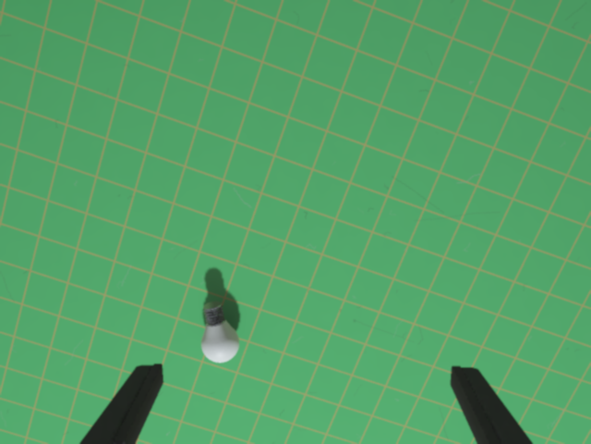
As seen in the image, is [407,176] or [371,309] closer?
[407,176]

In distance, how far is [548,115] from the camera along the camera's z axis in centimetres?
33.2

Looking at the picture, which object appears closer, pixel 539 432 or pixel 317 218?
pixel 317 218

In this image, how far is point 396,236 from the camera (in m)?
0.352

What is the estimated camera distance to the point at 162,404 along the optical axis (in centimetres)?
38.4

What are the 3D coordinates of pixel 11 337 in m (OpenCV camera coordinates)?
(-0.188, 0.076, 0.371)

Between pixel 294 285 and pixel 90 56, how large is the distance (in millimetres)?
183

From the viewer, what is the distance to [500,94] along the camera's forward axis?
0.329 metres

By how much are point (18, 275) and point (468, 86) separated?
0.990 ft

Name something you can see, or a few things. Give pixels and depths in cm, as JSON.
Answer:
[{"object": "bulb", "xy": [218, 335], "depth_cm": 34.8}]

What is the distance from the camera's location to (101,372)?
377mm

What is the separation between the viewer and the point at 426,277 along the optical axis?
359 mm

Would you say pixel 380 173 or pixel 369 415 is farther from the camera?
pixel 369 415

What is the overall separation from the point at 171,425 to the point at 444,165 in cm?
25.3

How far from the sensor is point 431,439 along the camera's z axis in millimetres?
391

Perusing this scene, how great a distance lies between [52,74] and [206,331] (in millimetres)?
178

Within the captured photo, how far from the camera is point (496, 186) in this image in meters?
0.343

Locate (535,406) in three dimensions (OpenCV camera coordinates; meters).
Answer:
(0.164, 0.126, 0.384)
